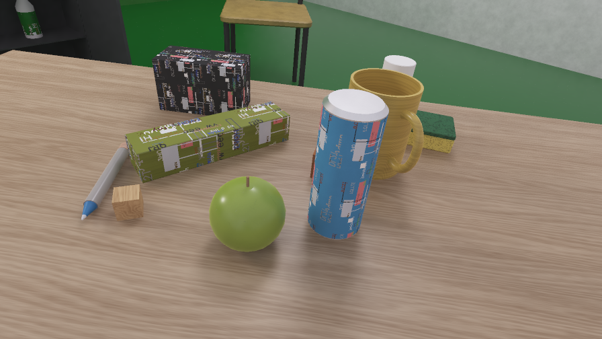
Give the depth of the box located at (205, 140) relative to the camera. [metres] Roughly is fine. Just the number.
0.40
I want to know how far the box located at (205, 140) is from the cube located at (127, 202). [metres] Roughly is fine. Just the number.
0.11
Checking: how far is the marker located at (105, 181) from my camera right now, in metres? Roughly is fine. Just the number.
0.36
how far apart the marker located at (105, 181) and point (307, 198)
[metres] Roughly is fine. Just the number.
0.21
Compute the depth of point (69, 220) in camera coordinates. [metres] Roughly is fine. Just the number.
0.33
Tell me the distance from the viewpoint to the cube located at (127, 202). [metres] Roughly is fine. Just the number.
0.33
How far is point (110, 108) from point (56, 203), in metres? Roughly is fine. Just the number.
0.20
